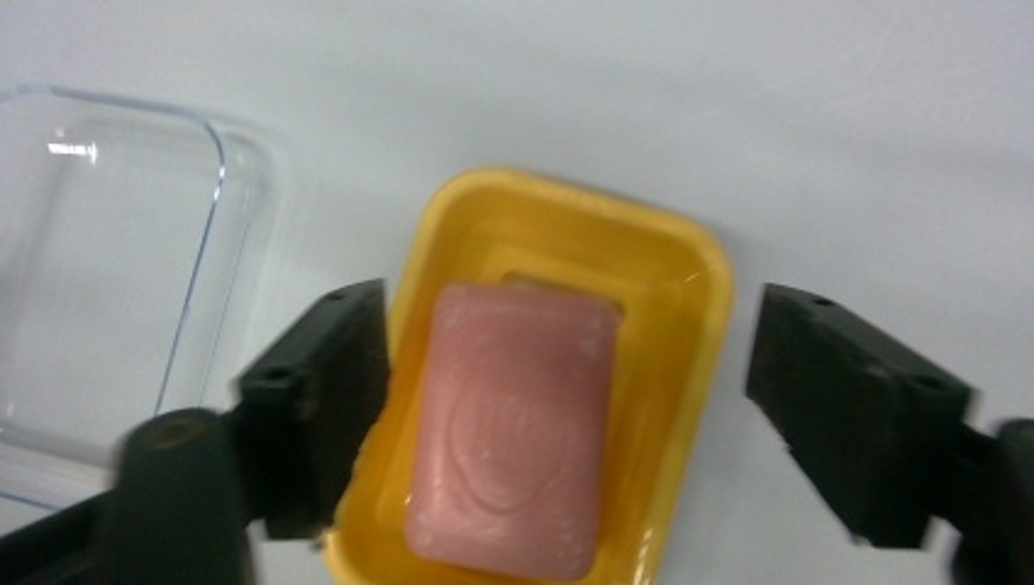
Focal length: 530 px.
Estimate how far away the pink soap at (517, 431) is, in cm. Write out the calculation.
Actual size ≈ 4.9 cm
Edge pixels: (420, 420), (602, 441)
Size in pixels = √((602 - 420)² + (441 - 420)²) = 183 px
Depth = focal length × actual size / size in pixels = 530 × 4.9 / 183 = 14.2 cm
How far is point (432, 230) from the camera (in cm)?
15.6
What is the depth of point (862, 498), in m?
0.075
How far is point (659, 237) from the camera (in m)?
0.152
